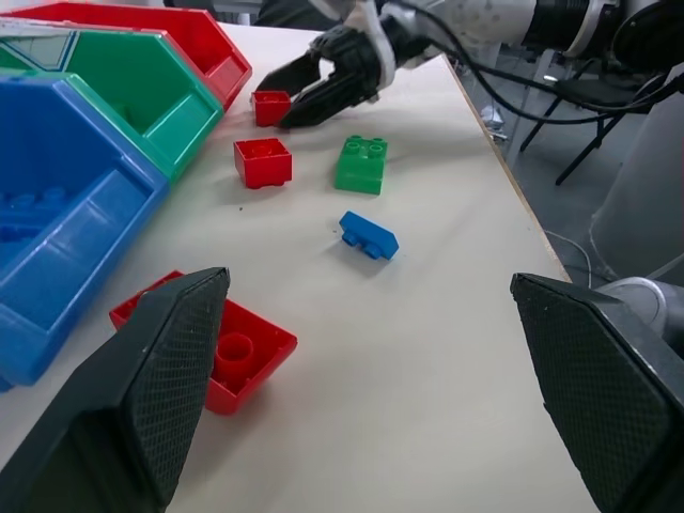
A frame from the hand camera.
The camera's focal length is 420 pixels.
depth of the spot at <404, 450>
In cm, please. approx. 13.9 cm
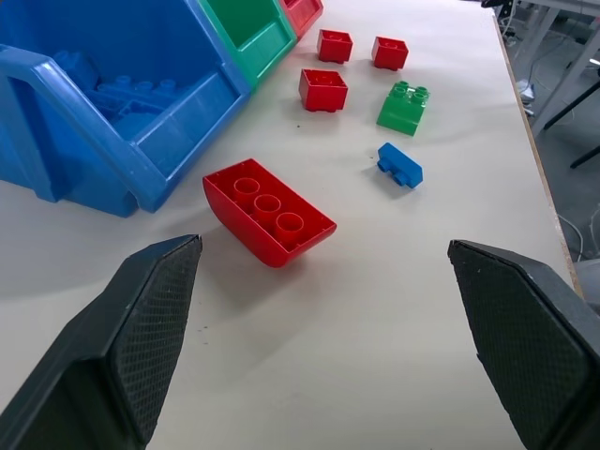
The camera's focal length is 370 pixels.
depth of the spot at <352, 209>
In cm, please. approx. 21.2 cm
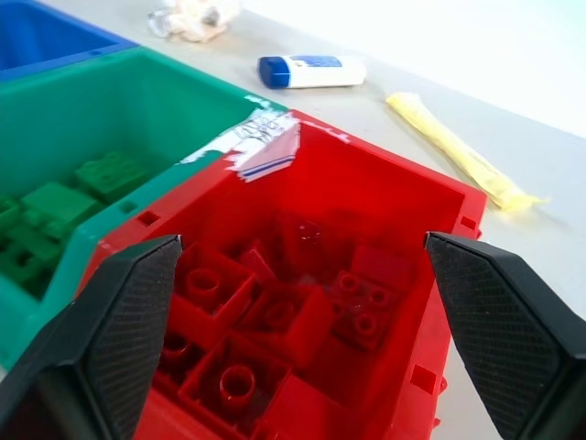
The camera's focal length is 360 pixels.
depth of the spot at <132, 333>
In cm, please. approx. 6.9 cm
